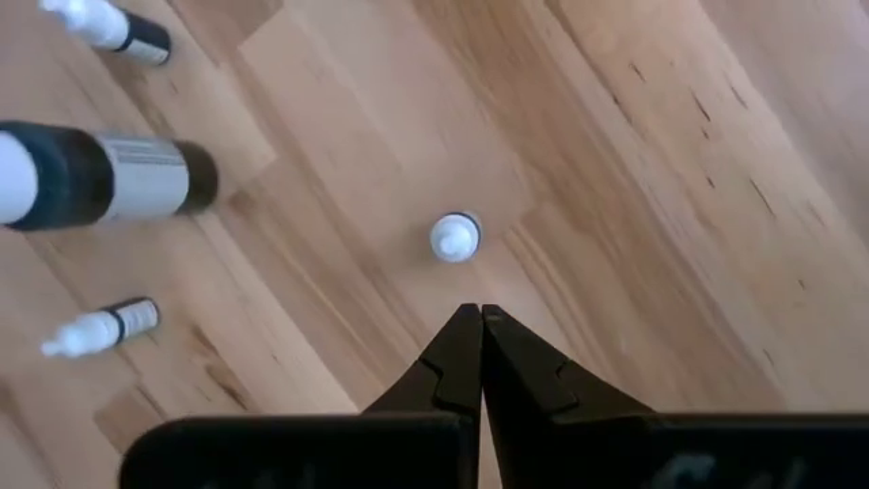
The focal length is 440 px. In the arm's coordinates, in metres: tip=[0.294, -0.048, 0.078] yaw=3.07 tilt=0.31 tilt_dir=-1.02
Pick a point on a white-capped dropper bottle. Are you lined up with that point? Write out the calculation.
White-capped dropper bottle: pixel (101, 328)
Where the gripper would land: (500, 266)
Offset right in the picture ≈ -0.173 m
Offset up in the picture ≈ -0.026 m
Picture right, in the arm's axes = (cos(yaw), sin(yaw)) = (cos(3.07), sin(3.07)) = (-0.997, 0.072)
Picture up, in the arm's axes = (-sin(yaw), cos(yaw)) = (-0.072, -0.997)
Move = offset right · picture right + offset up · picture up = -0.173 · (-0.997, 0.072) + (-0.026) · (-0.072, -0.997) = (0.174, 0.013) m
Target = tip + move = (0.294, -0.048) + (0.174, 0.013) = (0.468, -0.035) m
Distance to move = √(0.174² + 0.013²) = 0.174 m
Lined up (within 0.02 m)? 0.174 ≥ 0.02, so no
